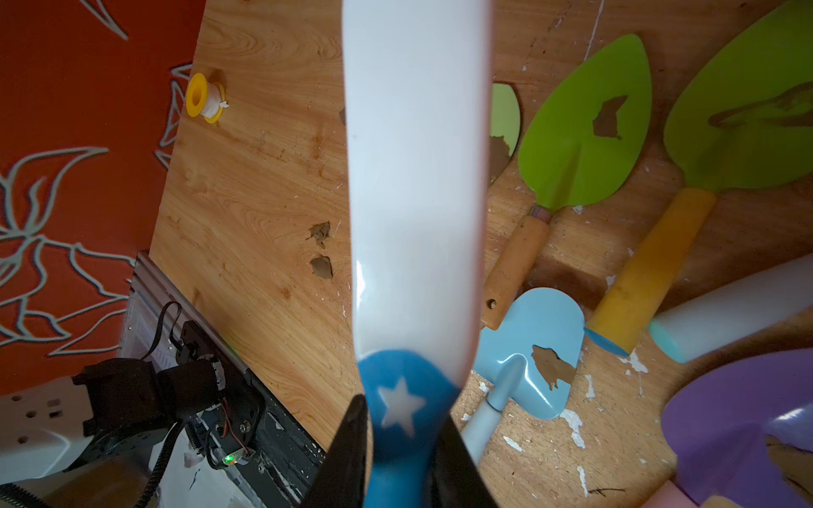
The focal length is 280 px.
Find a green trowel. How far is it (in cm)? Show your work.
Location: (582, 142)
Opposite edges: (520, 145), (588, 204)
Apparent size = √((588 − 520)² + (204 − 145)²) = 90 px
Actual size ≈ 6.2 cm
Distance from the camera = focal length × actual size ÷ apparent size = 280 × 6.2 ÷ 90 = 19.3 cm
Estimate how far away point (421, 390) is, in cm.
6.8
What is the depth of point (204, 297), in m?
0.43
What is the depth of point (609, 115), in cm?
19.3
